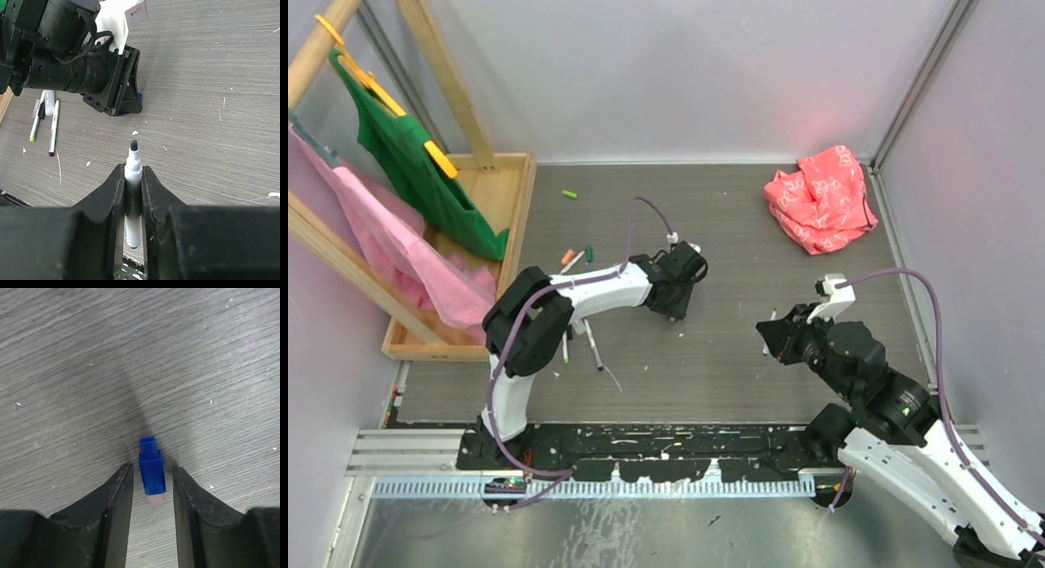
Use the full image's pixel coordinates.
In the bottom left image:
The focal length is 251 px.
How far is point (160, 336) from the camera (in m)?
0.121
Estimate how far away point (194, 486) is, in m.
0.108
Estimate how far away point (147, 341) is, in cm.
12.1
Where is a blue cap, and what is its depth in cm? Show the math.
Position in the image: (152, 474)
Edge pixels: (146, 436), (155, 494)
Span in pixels = √((155 − 146)² + (494 − 436)²) = 59 px
True span ≈ 3.4 cm
Depth = focal length × true span ÷ span in pixels = 251 × 3.4 ÷ 59 = 14.5 cm
